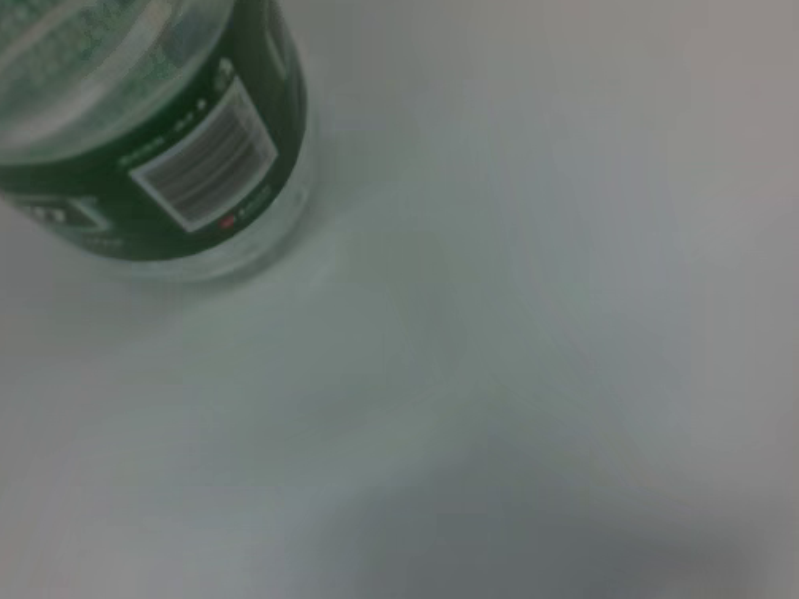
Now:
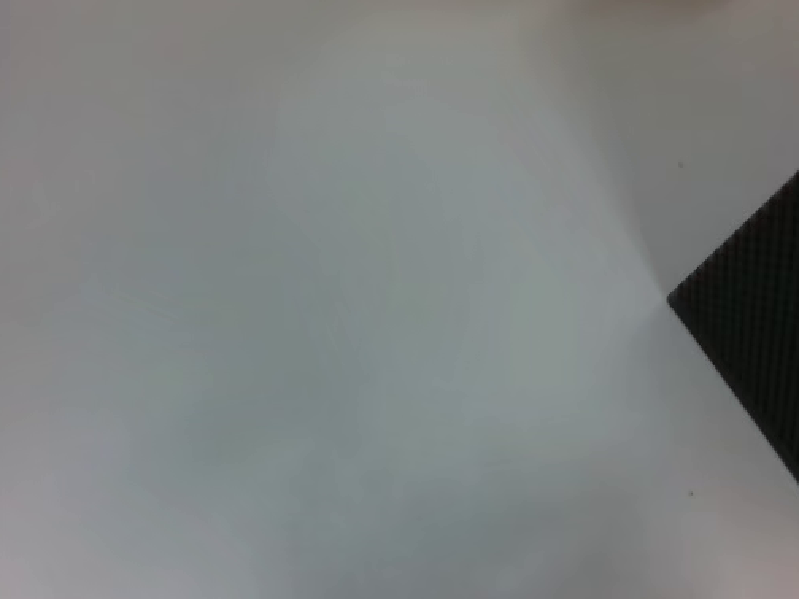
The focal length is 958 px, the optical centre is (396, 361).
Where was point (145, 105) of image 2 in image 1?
[621, 95]
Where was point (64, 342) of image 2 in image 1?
[512, 371]
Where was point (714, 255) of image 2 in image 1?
out of view
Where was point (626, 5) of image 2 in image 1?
out of view
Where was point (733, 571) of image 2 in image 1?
out of view
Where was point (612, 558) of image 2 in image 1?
out of view
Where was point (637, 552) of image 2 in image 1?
out of view
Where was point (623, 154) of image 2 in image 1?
out of view
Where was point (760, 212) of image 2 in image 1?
out of view
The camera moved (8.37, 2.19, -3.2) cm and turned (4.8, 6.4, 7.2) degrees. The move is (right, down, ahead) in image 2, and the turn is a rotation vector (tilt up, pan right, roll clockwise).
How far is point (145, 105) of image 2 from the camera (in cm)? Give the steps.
Same point in image 1: (621, 95)
Lens distortion: small
With the camera's turn undone = (621, 95) rotated by (-4.8, -6.4, -7.2) degrees = (479, 165)
Shift in x = 479 - 145 = 334 px
Pixels from centre = 479 - 396 = 83 px
Depth = (focal length * move right - pixels from centre * move ahead) / shift = (958 * 8.37 - 83 * (-3.2)) / 334 = (8018.46 - (-265.6)) / 334 = 8284.06 / 334 = 24.8 cm
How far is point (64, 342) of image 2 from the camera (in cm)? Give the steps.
Same point in image 1: (512, 371)
Lens distortion: small
With the camera's turn undone = (512, 371) rotated by (-4.8, -6.4, -7.2) degrees = (410, 443)
Shift in x = 410 - 64 = 346 px
Pixels from centre = 410 - 396 = 14 px
Depth = (focal length * move right - pixels from centre * move ahead) / shift = (958 * 8.37 - 14 * (-3.2)) / 346 = (8018.46 - (-44.8)) / 346 = 8063.26 / 346 = 23.3 cm
